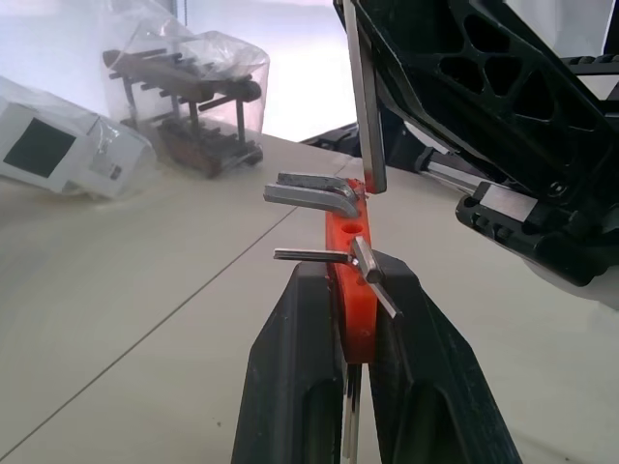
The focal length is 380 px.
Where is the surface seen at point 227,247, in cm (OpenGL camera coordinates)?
(-8.0, -1.2, -37.9)

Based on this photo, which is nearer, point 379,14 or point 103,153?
point 379,14

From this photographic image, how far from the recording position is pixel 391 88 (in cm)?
8.0

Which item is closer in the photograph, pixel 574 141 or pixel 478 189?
pixel 574 141

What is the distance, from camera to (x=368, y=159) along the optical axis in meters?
0.086

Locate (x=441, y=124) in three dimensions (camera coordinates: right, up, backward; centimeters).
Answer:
(2.6, 2.3, -7.7)

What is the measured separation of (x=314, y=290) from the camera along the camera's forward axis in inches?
2.95

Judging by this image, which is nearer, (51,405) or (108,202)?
(51,405)

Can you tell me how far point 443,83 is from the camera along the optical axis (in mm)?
72

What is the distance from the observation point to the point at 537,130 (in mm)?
78

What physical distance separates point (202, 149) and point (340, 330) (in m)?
0.458

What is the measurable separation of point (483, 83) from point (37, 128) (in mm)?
384

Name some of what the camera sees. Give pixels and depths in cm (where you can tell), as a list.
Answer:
- orange holder (350,281): 7.6 cm
- loose hex key (367,115)

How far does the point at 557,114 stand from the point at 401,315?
0.053m

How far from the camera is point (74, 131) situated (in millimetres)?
362

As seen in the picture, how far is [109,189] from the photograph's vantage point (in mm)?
418

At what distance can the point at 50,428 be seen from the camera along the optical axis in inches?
8.09
